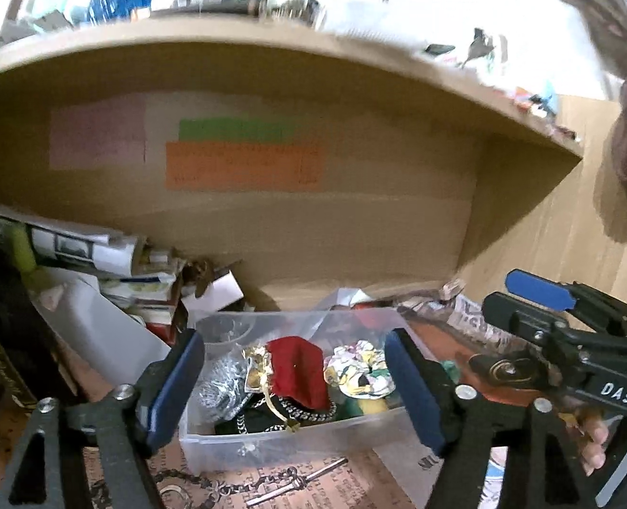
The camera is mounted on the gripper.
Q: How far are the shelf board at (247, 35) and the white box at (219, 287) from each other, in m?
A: 0.278 m.
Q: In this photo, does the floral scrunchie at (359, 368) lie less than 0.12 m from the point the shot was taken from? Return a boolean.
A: False
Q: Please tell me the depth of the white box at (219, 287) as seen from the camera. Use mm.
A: 337 mm.
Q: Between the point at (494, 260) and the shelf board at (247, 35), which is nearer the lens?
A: The shelf board at (247, 35).
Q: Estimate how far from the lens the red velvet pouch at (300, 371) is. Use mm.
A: 248 mm.
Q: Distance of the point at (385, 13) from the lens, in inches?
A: 4.8 in.
